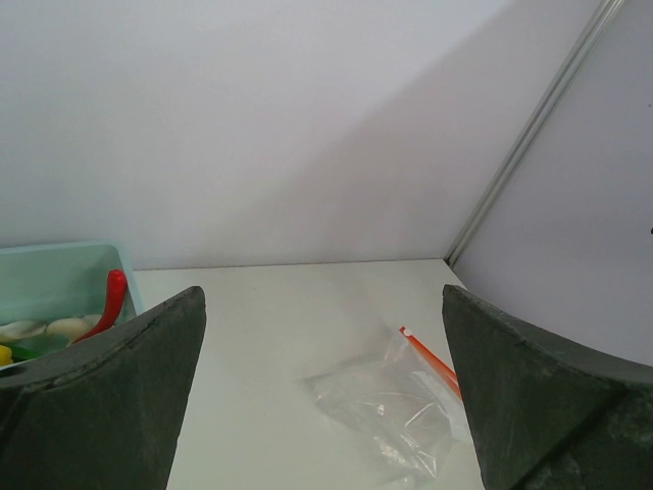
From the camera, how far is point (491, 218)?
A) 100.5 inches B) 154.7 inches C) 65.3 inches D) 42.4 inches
D
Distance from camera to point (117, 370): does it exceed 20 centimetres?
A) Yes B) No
B
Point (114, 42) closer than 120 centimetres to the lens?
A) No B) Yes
B
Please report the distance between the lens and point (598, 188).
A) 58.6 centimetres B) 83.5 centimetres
B
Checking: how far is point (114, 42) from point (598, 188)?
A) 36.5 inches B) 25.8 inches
A
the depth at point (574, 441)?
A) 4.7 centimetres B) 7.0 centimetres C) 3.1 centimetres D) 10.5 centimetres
B
